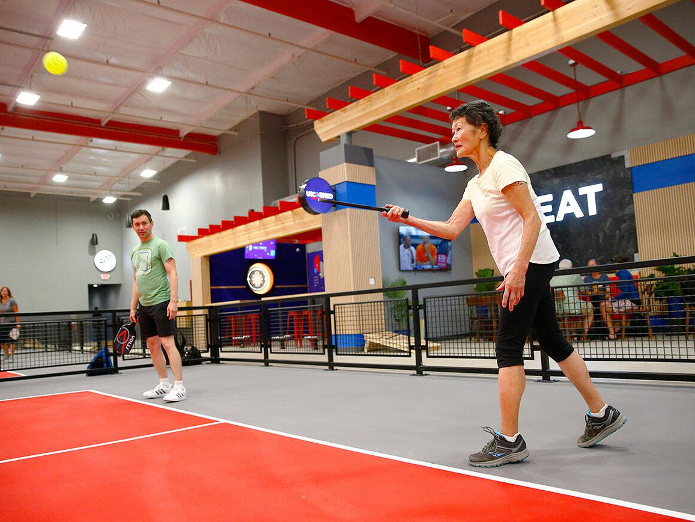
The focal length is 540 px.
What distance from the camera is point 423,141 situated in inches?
440

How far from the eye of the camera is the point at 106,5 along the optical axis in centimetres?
967

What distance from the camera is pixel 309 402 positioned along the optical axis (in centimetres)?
419

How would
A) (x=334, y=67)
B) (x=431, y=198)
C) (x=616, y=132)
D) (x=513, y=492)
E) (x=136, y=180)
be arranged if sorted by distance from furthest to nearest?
1. (x=136, y=180)
2. (x=334, y=67)
3. (x=431, y=198)
4. (x=616, y=132)
5. (x=513, y=492)

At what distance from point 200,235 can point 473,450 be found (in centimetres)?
1221

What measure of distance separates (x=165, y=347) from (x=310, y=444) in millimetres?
2297

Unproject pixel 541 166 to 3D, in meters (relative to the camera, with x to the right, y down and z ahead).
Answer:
(3.73, -1.82, 10.55)

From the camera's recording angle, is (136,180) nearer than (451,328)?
No

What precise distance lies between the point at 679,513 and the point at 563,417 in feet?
5.01

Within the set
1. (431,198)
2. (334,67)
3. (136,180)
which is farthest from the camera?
(136,180)

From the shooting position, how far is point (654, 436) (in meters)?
2.66

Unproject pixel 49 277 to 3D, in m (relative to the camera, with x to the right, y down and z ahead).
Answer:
(-11.42, 0.63, 20.63)

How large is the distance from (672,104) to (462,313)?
5362 mm

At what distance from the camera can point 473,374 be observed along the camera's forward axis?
550cm

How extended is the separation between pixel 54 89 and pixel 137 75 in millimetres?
2210

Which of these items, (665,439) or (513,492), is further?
(665,439)

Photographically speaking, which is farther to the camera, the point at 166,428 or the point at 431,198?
the point at 431,198

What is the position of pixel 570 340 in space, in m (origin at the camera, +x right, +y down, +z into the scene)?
(2.48, 0.88, 6.10)

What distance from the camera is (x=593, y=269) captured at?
4379 mm

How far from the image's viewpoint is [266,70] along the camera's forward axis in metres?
12.9

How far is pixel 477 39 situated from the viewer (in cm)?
719

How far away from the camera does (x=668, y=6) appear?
8742 millimetres

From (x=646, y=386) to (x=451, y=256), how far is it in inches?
294
